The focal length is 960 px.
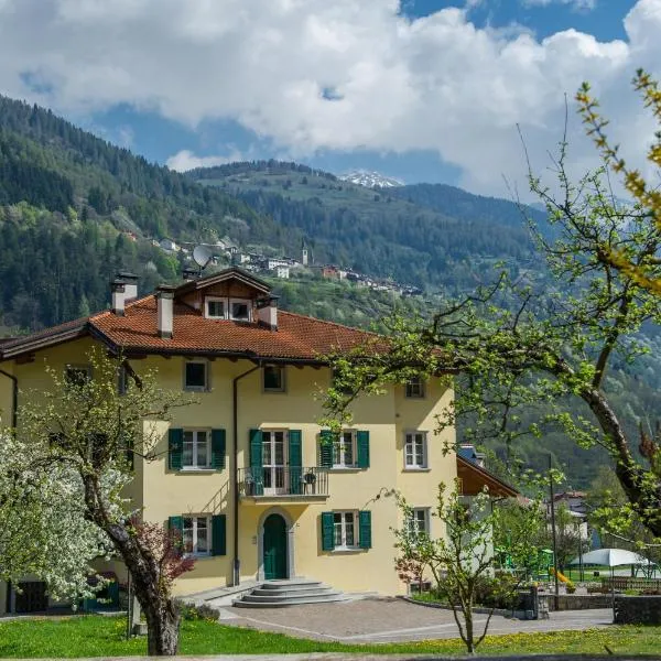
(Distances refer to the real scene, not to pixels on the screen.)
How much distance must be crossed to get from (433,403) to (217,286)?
10.1 metres

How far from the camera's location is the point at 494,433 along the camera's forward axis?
46.4 ft

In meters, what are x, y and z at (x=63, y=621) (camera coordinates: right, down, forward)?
(-7.64, 8.34, 27.39)

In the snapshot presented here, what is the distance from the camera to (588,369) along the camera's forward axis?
12391mm

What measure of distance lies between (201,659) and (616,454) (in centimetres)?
707

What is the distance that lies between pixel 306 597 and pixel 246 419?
21.9 ft

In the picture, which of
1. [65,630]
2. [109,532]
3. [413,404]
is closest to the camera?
[109,532]

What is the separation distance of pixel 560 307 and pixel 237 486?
2180 centimetres

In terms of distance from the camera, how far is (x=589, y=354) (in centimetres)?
1468

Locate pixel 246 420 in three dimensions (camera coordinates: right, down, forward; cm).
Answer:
(-308, 328, 3503)

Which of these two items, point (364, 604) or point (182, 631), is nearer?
point (182, 631)

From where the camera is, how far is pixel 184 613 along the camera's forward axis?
94.8 ft

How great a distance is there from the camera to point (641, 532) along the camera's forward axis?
204ft

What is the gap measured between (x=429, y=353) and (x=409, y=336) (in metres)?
0.61

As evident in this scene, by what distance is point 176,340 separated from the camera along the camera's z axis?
3381 cm

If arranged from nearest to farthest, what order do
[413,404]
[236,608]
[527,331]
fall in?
[527,331] → [236,608] → [413,404]

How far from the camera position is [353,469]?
36531 mm

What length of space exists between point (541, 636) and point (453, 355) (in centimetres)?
1413

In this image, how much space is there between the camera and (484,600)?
32219 mm

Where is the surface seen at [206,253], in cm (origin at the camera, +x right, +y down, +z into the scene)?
(-564, -349, 4359)

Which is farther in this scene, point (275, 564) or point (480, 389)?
point (275, 564)

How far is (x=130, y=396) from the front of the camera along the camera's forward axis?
2300 cm

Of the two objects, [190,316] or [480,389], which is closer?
[480,389]
